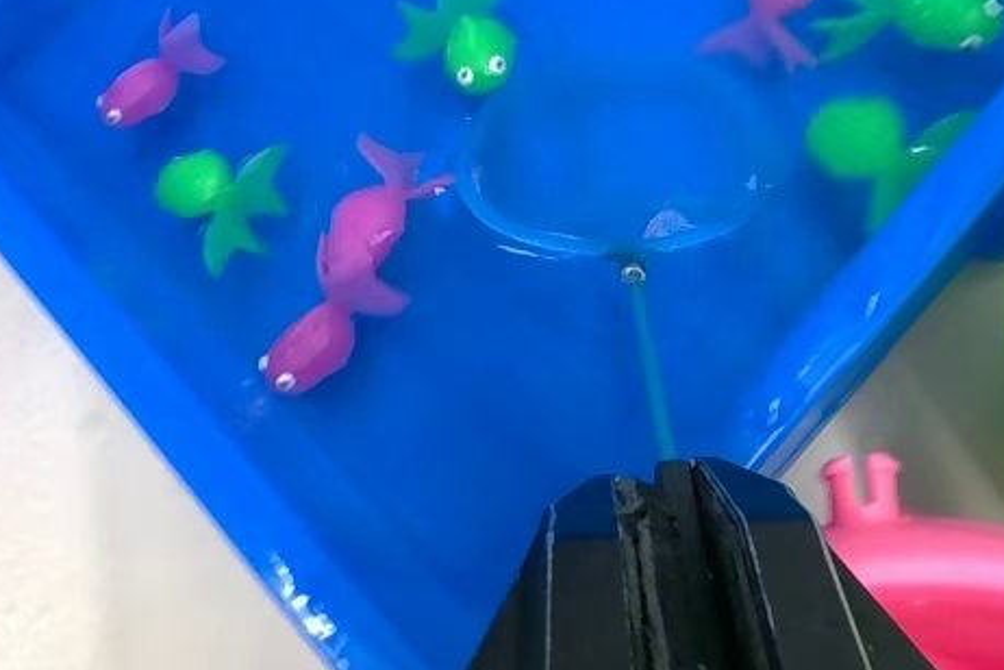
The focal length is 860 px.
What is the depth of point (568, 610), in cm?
6.5
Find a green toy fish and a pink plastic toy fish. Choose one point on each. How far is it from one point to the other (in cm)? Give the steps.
Green toy fish: at (463, 29), depth ≈ 20.8 cm
Pink plastic toy fish: at (140, 94), depth ≈ 22.5 cm
Gap across the image ≈ 9.0 cm
Depth gap = 22.5 - 20.8 = 1.7 cm
Distance = sqrt(gap across the image^2 + depth gap^2) = sqrt(9.0^2 + 1.7^2) = 9.2 cm
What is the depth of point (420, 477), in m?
0.19
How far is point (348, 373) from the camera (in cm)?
19.9
